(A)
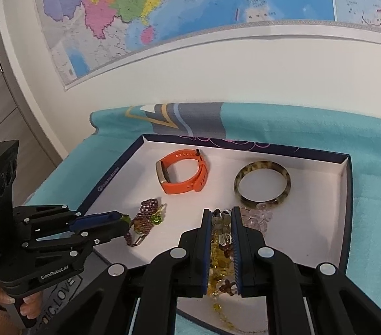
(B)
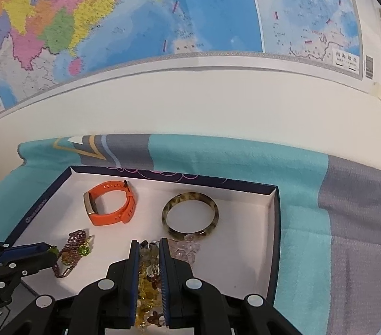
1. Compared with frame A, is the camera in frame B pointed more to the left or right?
Right
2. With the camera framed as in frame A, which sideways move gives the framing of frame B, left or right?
Right
